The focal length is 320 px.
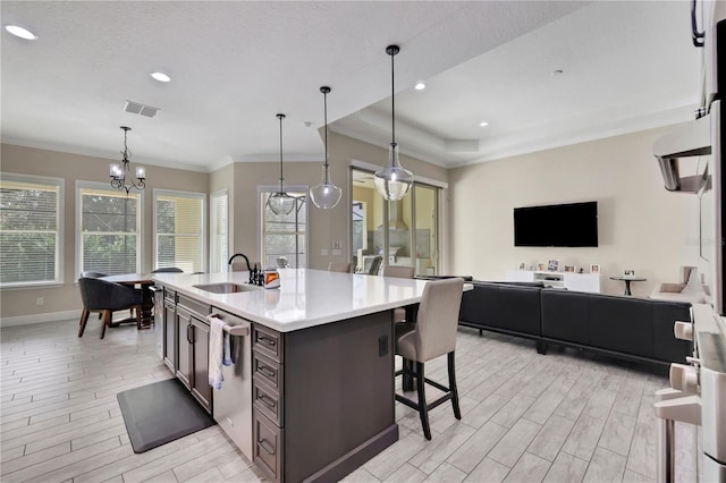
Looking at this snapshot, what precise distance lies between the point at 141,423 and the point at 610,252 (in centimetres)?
669

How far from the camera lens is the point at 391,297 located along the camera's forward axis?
81.7 inches

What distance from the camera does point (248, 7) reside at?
2117mm

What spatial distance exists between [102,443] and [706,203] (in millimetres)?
3103

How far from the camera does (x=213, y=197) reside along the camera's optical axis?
6578 mm

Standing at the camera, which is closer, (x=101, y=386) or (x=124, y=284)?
(x=101, y=386)

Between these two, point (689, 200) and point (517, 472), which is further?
point (689, 200)

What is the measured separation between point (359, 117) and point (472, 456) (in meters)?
4.58

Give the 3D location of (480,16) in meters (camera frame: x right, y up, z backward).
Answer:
(0.81, 1.56, -2.21)

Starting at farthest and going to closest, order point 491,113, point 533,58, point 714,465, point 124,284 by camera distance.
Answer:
point 491,113, point 124,284, point 533,58, point 714,465

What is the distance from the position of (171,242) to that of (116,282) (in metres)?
2.17

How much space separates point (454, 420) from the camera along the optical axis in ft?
7.61

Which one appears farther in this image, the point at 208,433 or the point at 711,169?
the point at 208,433

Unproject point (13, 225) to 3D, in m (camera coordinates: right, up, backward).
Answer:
(-5.30, 0.25, -4.85)

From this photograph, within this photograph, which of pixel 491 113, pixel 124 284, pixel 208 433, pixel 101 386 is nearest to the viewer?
pixel 208 433

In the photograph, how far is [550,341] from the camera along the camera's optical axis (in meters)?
3.53

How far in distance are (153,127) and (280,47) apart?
288 cm

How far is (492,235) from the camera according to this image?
22.7ft

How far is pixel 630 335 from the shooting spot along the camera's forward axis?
3.03 m

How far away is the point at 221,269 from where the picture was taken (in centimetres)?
631

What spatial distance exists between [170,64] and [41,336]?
4194mm

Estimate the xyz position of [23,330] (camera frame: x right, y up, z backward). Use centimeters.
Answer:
(-489, -128, -461)

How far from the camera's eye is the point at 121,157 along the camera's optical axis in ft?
19.2
